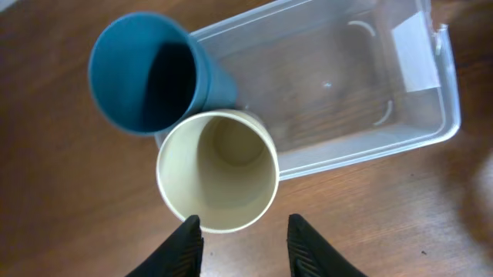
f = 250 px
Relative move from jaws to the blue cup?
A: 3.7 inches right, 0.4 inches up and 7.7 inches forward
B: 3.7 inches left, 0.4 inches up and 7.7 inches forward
B: 3.7 inches left, 0.4 inches up and 7.7 inches forward

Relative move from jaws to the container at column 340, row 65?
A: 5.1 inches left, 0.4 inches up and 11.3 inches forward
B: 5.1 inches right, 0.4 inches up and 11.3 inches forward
B: 5.1 inches right, 0.4 inches up and 11.3 inches forward

